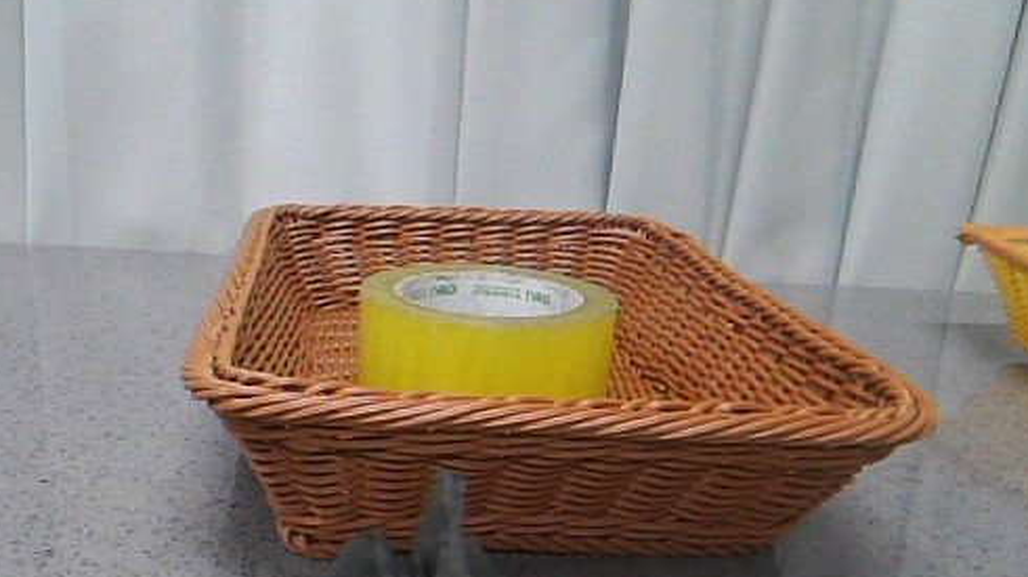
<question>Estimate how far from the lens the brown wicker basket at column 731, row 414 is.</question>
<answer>~306 millimeters</answer>
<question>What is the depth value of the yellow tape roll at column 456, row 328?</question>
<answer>~395 millimeters</answer>
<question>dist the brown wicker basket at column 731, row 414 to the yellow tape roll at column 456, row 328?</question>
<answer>~122 millimeters</answer>
